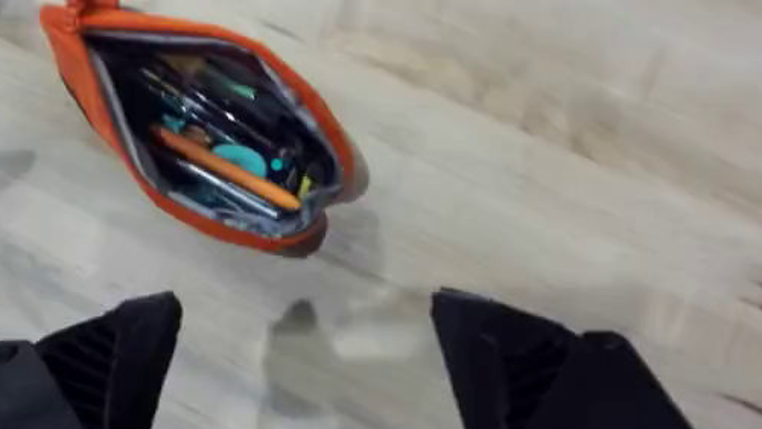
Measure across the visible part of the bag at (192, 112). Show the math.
Real size ≈ 9.9 cm
Opposite edges: (134, 179), (255, 41)
Apparent size = sqrt((255 - 134)^2 + (179 - 41)^2) = 184 px
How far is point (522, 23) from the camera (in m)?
0.378
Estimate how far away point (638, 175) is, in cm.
36.3
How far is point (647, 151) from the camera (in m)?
0.363
